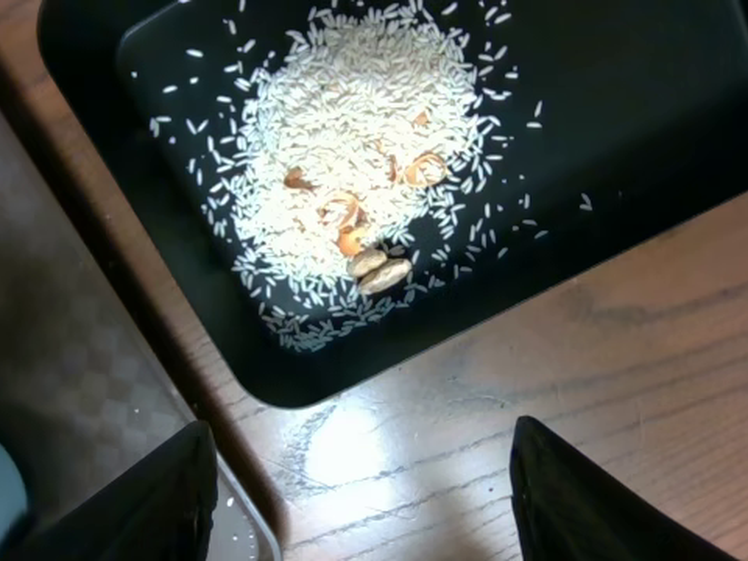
**Question:** Give me the side offset to the black tray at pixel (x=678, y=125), measured from the fingertips. (in centimetres) Format: JSON Positive means right.
**Answer:** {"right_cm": 14.4}

**Question:** Measure how far the black tray sits above or below the gripper's centerline in the wrist view. (in centimetres) Format: JSON Count up as positive.
**Answer:** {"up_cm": 4.0}

